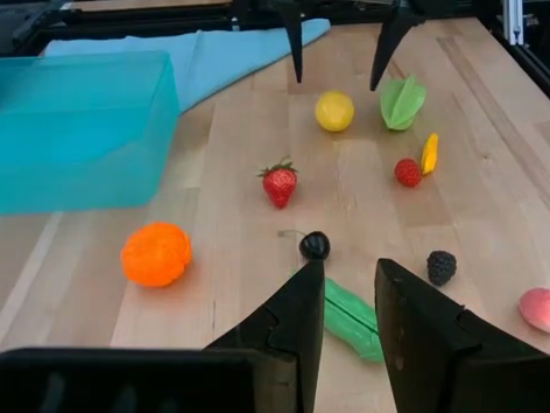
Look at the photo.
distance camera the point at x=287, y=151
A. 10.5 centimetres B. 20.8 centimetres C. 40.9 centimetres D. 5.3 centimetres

C

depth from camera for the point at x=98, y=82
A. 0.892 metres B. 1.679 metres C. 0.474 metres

C

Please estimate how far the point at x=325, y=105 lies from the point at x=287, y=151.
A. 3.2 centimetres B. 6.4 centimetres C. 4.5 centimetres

B

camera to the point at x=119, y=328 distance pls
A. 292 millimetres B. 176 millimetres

A

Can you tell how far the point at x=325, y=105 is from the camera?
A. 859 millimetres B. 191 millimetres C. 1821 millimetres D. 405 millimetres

D

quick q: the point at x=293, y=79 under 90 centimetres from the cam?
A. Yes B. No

A

